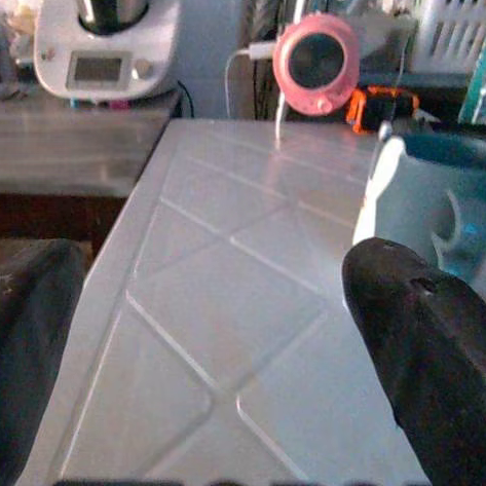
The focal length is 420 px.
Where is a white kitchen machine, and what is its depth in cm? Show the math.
Position in the image: (105, 44)
Endpoints: (34, 47), (175, 47)
Apparent size = 175 - 34 = 141 px
True size: about 27.2 cm
Distance from the camera = focal length * true size / apparent size = 420 * 27.2 / 141 = 81.0 cm
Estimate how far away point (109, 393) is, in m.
0.192
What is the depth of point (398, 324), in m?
0.076
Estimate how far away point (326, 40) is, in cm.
60.9
